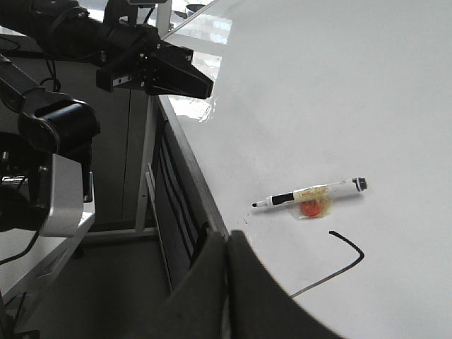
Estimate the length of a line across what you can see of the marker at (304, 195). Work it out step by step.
Real size ≈ 13.9 cm
Edges: (252, 205), (366, 184)
Size in pixels = sqrt((366 - 252)^2 + (205 - 184)^2) = 116 px
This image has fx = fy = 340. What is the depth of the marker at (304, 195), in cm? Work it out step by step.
Distance from the camera = focal length * real size / size in pixels = 340 * 13.9 / 116 = 40.7 cm
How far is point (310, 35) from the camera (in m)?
0.611
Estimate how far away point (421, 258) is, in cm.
32.3
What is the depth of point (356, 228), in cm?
37.1
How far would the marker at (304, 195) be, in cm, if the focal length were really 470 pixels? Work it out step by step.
Distance from the camera = focal length * real size / size in pixels = 470 * 13.9 / 116 = 56.3 cm
